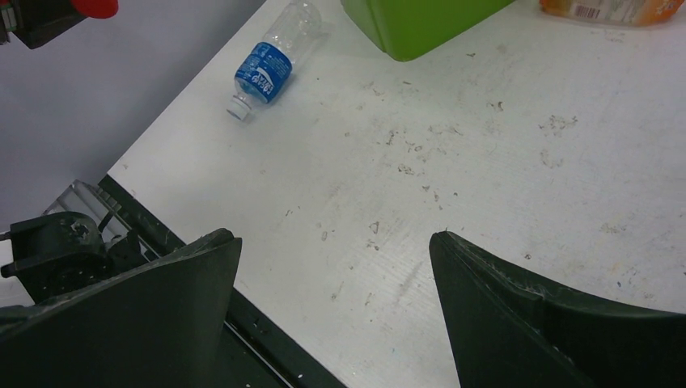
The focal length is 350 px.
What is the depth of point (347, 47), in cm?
55.5
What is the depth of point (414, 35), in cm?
46.2
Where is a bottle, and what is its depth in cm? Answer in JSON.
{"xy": [263, 73], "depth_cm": 51.3}
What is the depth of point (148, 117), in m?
0.657
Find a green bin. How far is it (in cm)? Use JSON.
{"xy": [408, 26], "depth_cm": 44.8}
